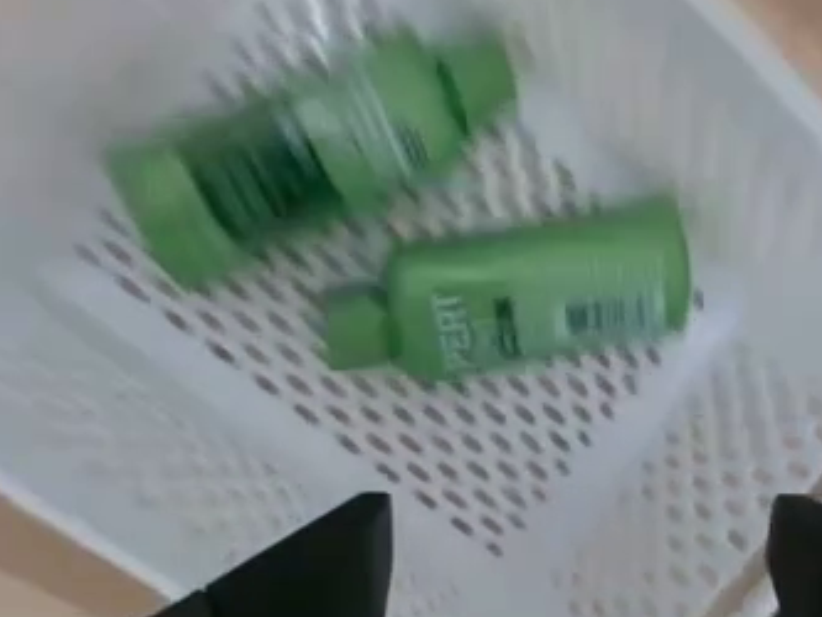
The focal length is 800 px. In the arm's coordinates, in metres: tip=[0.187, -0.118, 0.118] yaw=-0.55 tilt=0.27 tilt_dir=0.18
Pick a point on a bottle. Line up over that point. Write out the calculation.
Bottle: pixel (497, 299)
Where the gripper would land: (464, 388)
Offset right in the picture ~ 0.008 m
Offset up in the picture ~ 0.024 m
Picture right, in the arm's axes = (cos(yaw), sin(yaw)) = (cos(-0.55), sin(-0.55)) = (0.853, -0.523)
Picture up, in the arm's axes = (-sin(yaw), cos(yaw)) = (0.523, 0.853)
Move = offset right * picture right + offset up * picture up = 0.008 * (0.853, -0.523) + 0.024 * (0.523, 0.853) = (0.019, 0.016) m
Goal = tip + move = (0.187, -0.118) + (0.019, 0.016) = (0.206, -0.102) m
Length of the move = sqrt(0.019**2 + 0.016**2) = 0.025 m
Lined up before the move (within 0.02 m)? 0.025 >= 0.02, so no
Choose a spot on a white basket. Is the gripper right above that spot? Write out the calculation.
White basket: pixel (137, 401)
Where the gripper would land: (464, 388)
Offset right in the picture ~ -0.081 m
Offset up in the picture ~ 0.000 m
Picture right, in the arm's axes = (cos(yaw), sin(yaw)) = (cos(-0.55), sin(-0.55)) = (0.853, -0.523)
Picture up, in the arm's axes = (-sin(yaw), cos(yaw)) = (0.523, 0.853)
Move = offset right * picture right + offset up * picture up = -0.081 * (0.853, -0.523) + 0.000 * (0.523, 0.853) = (-0.069, 0.042) m
Goal = tip + move = (0.187, -0.118) + (-0.069, 0.042) = (0.118, -0.076) m
Length of the move = sqrt((-0.069)**2 + 0.042**2) = 0.081 m
Lined up (within 0.02 m)? 0.081 >= 0.02, so no
